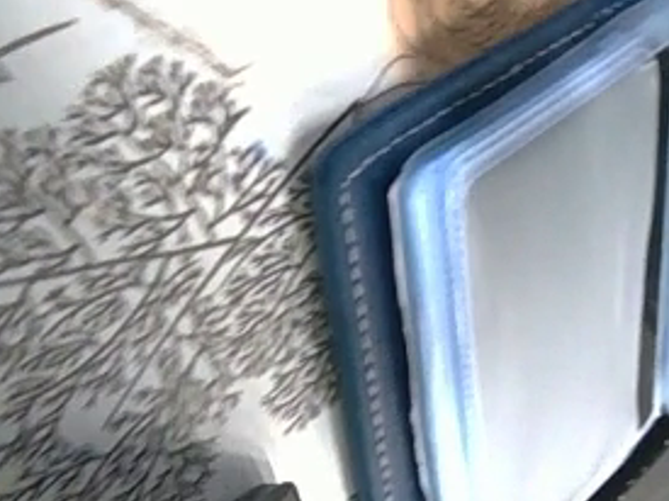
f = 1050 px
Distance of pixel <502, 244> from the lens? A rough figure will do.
about 0.15 metres

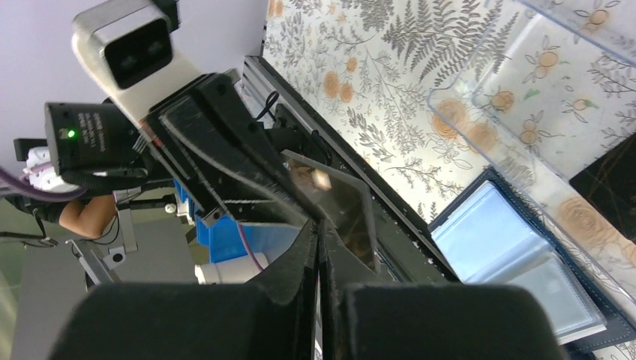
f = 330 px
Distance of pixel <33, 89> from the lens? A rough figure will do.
about 0.60 metres

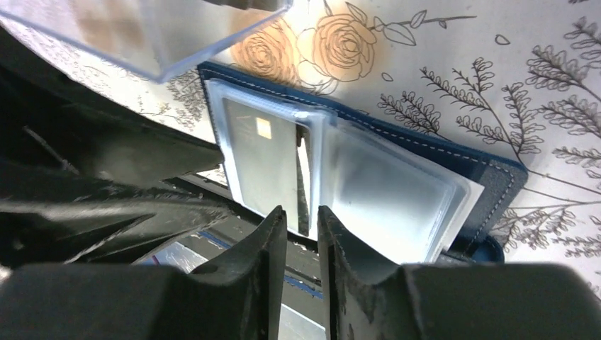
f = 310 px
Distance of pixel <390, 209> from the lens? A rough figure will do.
about 0.14 metres

